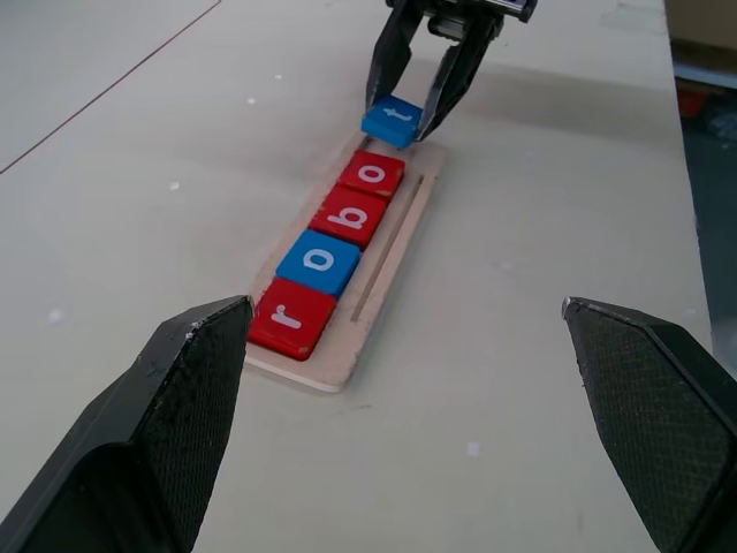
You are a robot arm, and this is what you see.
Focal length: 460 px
What's the camera depth reading for the point at (233, 226)? about 23.8 centimeters
What's the camera depth reading for the point at (495, 229)? about 24.1 centimeters
What's the camera depth reading for the point at (655, 409)? about 6.9 centimeters
What's the camera depth reading for the point at (143, 145)? about 27.5 centimeters
What's the camera depth reading for the point at (616, 469)? about 7.9 centimeters
What's the camera depth reading for the point at (499, 250)? about 23.3 centimeters
